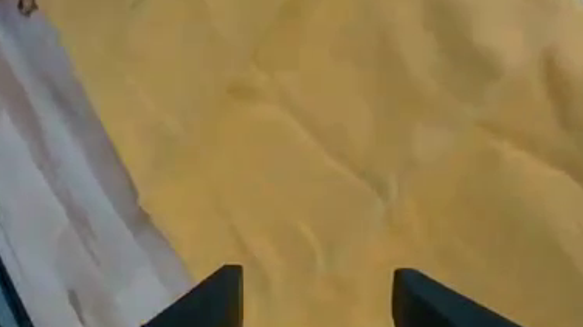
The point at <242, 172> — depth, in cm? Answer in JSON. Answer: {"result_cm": 28.4}
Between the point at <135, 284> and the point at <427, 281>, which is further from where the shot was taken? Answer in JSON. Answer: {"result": "point at <135, 284>"}
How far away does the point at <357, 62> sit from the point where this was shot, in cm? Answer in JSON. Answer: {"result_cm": 24.7}
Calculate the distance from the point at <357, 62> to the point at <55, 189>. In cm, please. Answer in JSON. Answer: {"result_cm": 27.1}
